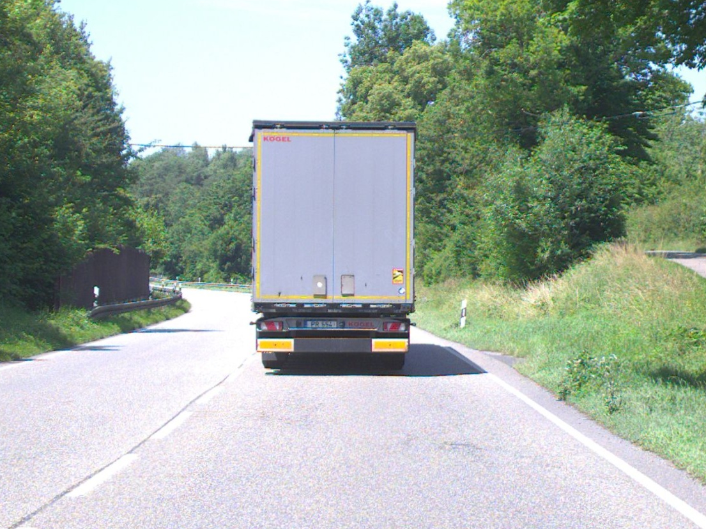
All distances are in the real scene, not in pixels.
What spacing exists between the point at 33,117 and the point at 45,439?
4231 cm

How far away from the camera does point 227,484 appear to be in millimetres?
16525

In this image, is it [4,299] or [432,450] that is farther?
[4,299]

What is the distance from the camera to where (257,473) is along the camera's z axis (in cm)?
1729

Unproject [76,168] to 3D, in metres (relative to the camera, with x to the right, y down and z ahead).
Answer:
(-10.01, -3.44, 79.52)

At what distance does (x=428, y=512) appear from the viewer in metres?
14.5

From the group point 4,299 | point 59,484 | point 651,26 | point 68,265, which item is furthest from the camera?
point 68,265

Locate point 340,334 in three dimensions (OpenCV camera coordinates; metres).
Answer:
(-0.19, 1.10, 34.69)

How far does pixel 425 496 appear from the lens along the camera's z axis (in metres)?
15.5

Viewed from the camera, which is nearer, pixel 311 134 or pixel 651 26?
pixel 651 26

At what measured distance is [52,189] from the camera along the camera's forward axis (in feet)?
224

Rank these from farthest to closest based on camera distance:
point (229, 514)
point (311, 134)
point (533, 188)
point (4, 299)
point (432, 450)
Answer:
point (533, 188)
point (4, 299)
point (311, 134)
point (432, 450)
point (229, 514)

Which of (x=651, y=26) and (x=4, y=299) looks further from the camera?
(x=4, y=299)

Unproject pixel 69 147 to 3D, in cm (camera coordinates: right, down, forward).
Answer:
(-957, -392, 7440)

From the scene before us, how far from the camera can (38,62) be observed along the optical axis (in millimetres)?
65821

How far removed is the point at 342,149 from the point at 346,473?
16.4m

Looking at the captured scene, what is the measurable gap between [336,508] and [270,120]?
19.1 metres

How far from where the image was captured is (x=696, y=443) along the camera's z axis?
1885cm

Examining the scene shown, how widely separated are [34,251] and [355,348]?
34407 mm

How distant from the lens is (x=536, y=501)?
49.7 feet

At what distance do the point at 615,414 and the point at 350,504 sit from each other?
954 centimetres

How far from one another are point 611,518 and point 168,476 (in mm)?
4399

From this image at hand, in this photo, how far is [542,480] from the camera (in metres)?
16.7
